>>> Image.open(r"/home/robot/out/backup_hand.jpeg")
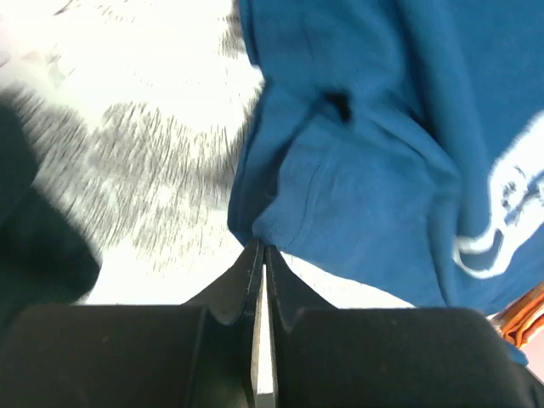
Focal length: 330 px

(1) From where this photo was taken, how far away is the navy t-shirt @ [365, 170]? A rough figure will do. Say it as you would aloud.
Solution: One hundred ninety-five millimetres
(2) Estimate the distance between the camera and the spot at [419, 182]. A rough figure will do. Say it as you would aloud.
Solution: Two hundred twenty millimetres
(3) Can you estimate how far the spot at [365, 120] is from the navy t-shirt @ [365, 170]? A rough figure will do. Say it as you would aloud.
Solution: Thirty-six millimetres
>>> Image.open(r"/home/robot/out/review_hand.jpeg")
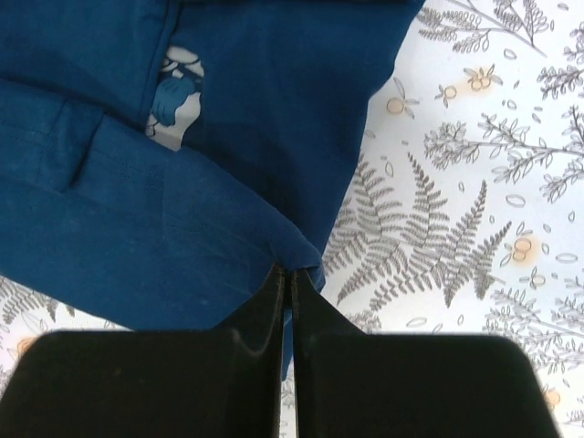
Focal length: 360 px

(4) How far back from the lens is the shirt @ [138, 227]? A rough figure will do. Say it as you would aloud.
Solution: Two hundred twenty-three millimetres
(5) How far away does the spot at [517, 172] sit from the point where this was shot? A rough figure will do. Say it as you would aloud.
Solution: One hundred eighty-eight millimetres
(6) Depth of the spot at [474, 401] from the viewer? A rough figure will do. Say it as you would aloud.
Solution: Thirty millimetres
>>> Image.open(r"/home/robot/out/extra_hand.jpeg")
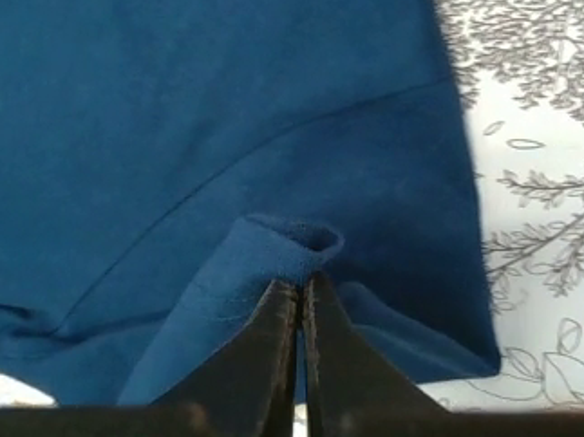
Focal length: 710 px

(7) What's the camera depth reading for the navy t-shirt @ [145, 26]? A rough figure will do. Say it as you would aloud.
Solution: Two hundred thirty-two millimetres
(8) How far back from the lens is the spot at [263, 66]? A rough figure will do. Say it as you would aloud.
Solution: Two hundred nineteen millimetres
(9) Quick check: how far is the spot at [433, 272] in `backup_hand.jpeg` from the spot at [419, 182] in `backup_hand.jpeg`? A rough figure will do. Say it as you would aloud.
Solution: One hundred forty millimetres
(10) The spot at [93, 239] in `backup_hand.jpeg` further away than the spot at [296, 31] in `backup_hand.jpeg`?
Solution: Yes
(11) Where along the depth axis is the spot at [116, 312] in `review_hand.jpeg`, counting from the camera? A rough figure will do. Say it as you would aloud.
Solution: Two hundred forty-three millimetres
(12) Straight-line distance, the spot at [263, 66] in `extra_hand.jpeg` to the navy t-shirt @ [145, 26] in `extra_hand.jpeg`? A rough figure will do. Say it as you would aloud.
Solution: Forty-four millimetres
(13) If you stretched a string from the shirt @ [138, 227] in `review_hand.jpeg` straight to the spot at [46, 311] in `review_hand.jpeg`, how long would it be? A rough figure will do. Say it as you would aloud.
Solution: One hundred twenty-four millimetres
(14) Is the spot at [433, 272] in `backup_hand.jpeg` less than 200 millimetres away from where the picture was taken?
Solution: No
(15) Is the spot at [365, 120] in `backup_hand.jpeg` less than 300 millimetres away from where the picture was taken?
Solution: Yes
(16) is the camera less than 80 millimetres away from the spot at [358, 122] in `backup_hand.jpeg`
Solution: No
